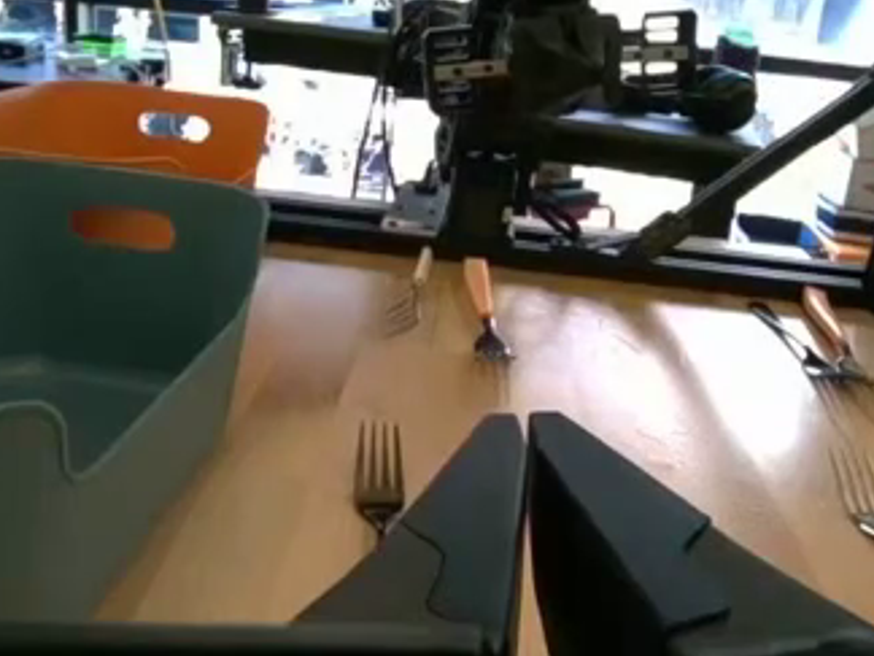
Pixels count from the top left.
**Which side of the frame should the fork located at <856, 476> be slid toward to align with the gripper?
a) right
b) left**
b

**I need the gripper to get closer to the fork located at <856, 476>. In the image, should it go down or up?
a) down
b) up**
a

